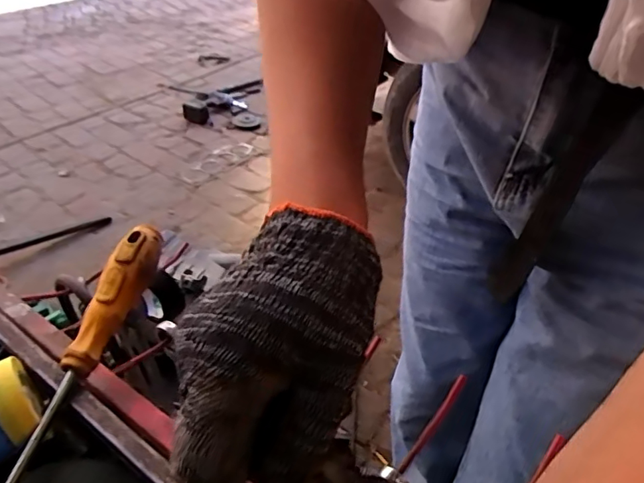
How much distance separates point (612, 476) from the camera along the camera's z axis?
152mm

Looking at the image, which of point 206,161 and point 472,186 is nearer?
point 472,186

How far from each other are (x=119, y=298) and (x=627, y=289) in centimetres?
37.4

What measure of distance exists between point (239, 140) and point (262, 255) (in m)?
2.03

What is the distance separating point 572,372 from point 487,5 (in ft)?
1.01

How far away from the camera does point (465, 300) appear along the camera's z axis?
54.2cm

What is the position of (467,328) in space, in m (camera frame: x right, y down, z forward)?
(0.157, 0.094, 0.556)

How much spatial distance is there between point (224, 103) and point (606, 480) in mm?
2505

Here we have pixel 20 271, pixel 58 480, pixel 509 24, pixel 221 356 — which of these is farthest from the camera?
pixel 20 271

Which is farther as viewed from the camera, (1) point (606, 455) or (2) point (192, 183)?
(2) point (192, 183)

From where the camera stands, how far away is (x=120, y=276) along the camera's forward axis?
0.32 metres

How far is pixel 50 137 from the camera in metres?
2.36

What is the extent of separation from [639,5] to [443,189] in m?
0.32

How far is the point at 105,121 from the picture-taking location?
8.123 ft

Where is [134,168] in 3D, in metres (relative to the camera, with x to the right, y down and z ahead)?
(-0.730, -0.284, 2.042)

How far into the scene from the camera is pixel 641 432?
6.29 inches

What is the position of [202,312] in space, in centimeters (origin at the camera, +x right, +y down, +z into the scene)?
(-4.9, 2.9, 21.1)

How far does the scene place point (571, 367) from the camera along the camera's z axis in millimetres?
444

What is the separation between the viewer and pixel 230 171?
199.3cm

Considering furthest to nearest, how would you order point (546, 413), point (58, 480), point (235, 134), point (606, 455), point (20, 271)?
point (235, 134) > point (20, 271) > point (546, 413) > point (58, 480) > point (606, 455)

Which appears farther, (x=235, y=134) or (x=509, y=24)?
(x=235, y=134)

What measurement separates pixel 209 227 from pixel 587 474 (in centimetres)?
161.1

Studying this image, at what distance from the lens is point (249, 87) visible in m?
2.68
